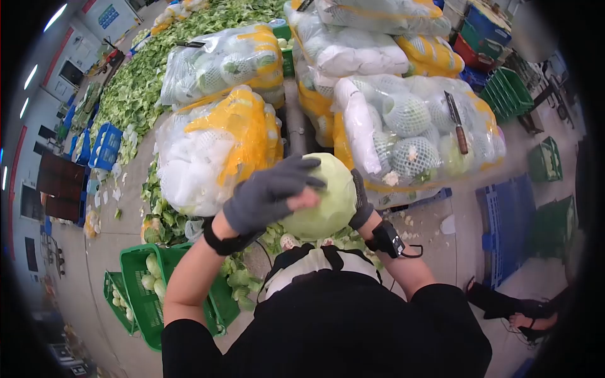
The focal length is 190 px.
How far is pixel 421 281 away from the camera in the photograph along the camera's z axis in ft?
0.887

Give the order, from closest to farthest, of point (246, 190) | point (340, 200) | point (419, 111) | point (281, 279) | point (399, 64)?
point (246, 190)
point (340, 200)
point (281, 279)
point (419, 111)
point (399, 64)

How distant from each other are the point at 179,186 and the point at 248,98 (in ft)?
1.590

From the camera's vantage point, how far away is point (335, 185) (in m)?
0.262

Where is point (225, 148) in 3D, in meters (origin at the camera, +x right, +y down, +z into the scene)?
(-0.280, -0.143, 0.717)

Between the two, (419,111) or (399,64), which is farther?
(399,64)

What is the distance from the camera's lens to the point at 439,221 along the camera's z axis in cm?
125.8

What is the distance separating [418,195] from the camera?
38.17 inches

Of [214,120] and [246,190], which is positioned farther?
[214,120]

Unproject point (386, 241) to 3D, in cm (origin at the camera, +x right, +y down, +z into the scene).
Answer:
(15.8, 9.8, 30.1)

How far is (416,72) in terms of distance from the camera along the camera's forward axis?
2.352 feet

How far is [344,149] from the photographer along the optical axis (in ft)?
2.768

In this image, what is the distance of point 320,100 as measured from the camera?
940 mm

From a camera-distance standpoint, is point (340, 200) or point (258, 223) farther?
point (340, 200)

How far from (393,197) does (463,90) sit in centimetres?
68.1

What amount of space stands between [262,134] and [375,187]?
19.59 inches

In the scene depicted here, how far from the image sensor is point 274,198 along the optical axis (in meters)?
0.228

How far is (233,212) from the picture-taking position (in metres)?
0.237

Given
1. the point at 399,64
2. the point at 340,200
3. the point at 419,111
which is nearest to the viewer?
the point at 340,200

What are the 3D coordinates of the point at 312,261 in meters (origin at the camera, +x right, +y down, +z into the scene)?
(0.039, 0.181, 0.435)

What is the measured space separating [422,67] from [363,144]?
25.49 inches

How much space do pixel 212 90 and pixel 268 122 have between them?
13.62 inches

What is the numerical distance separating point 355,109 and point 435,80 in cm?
44.6
